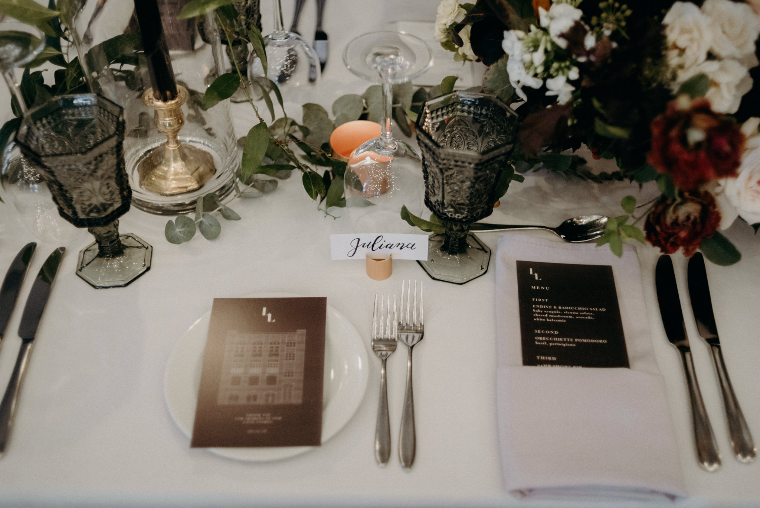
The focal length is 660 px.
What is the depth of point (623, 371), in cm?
53.4
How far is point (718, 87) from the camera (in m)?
0.476
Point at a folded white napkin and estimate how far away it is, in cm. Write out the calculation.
Location: (581, 401)
Edges: (538, 239), (611, 497)
Apparent span = sqrt((611 - 538)^2 + (497 - 239)^2) = 268 px
Real span ≈ 20.7 cm
Distance from the camera = focal length * real span / apparent span = 660 * 20.7 / 268 = 51.0 cm
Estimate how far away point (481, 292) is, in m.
0.609
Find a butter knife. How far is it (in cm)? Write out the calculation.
Location: (685, 350)
Edges: (660, 256), (712, 471)
Apparent span = sqrt((712 - 660)^2 + (471 - 256)^2) = 221 px
Real span ≈ 18.9 cm
Distance from the camera = focal length * real span / apparent span = 660 * 18.9 / 221 = 56.4 cm
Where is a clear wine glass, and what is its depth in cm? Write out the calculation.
Location: (385, 155)
Edges: (379, 232), (388, 31)
Apparent span = sqrt((388 - 379)^2 + (232 - 31)^2) = 201 px
Real span ≈ 19.4 cm
Distance from the camera = focal length * real span / apparent span = 660 * 19.4 / 201 = 63.7 cm
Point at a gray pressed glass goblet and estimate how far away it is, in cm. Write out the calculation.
Location: (462, 177)
Edges: (453, 282), (469, 93)
Apparent span = sqrt((469 - 453)^2 + (282 - 93)^2) = 190 px
Real span ≈ 16.6 cm
Distance from the camera = focal length * real span / apparent span = 660 * 16.6 / 190 = 57.7 cm
